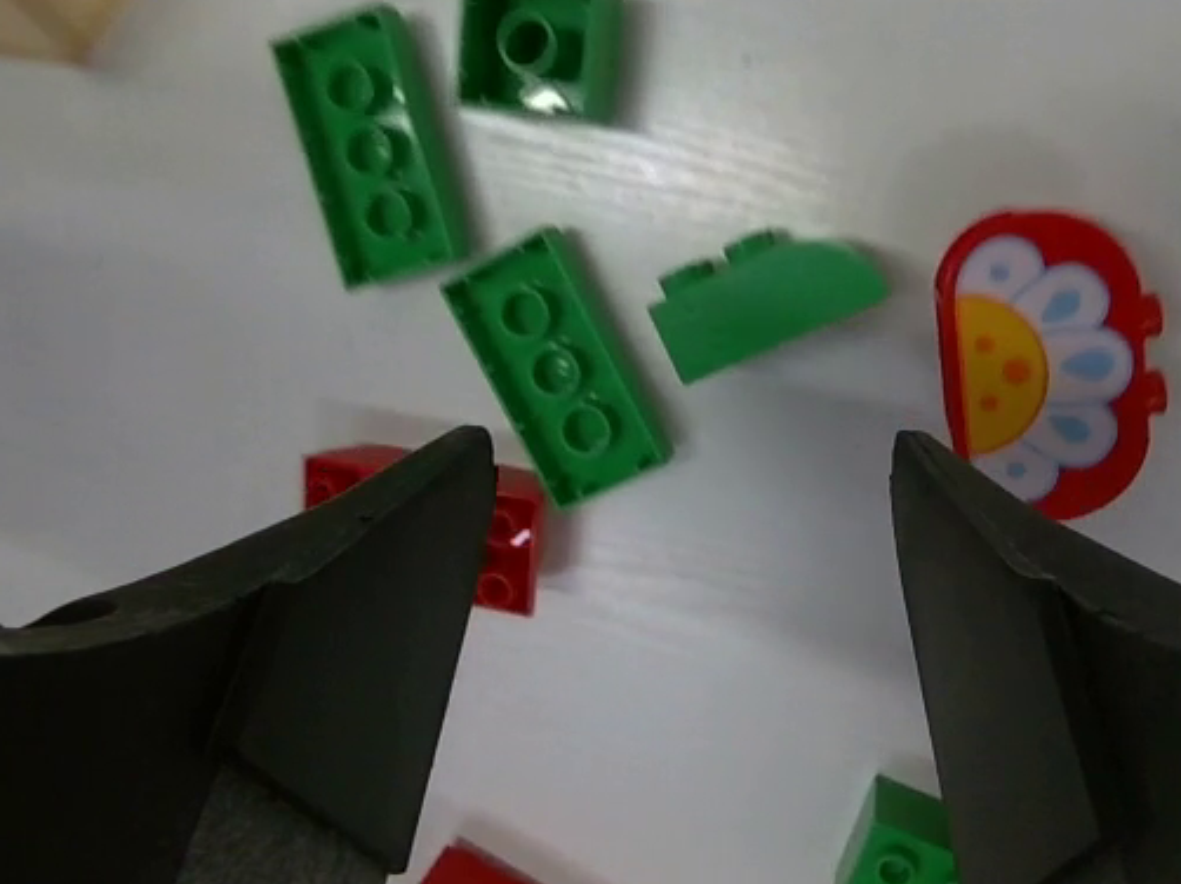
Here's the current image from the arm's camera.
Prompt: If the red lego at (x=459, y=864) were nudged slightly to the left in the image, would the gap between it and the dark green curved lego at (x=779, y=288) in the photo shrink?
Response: no

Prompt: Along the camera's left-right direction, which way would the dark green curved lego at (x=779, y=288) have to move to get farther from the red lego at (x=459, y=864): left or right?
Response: right

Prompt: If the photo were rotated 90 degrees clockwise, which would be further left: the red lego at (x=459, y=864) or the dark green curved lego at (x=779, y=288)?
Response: the red lego

